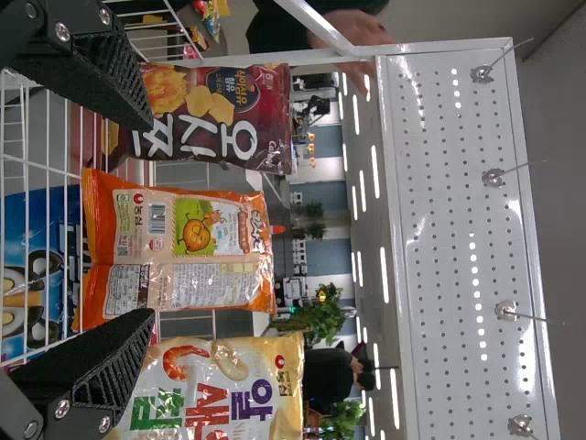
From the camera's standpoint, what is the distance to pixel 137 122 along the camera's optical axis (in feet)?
0.45

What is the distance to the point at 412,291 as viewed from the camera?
0.48 m

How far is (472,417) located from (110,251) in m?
0.48

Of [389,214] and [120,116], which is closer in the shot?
[120,116]

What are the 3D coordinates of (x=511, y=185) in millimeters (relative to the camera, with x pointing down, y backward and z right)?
(-44, -493, 294)

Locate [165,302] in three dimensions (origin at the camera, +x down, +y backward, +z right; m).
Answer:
(0.094, -0.401, -0.147)

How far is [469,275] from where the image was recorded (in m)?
0.48

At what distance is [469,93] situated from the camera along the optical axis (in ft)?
1.67

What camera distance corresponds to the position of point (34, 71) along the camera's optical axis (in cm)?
10.1

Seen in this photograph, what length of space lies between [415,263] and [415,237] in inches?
1.35

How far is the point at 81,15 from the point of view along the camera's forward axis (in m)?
0.10

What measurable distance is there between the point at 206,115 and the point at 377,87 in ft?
0.80

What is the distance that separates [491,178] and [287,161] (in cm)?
28.1

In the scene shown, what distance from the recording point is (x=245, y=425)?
39.7cm

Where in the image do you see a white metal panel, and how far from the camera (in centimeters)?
(450, 275), 48.0 centimeters

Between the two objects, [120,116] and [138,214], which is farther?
[138,214]

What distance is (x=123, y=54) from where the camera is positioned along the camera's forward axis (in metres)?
0.12

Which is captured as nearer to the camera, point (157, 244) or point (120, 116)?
point (120, 116)
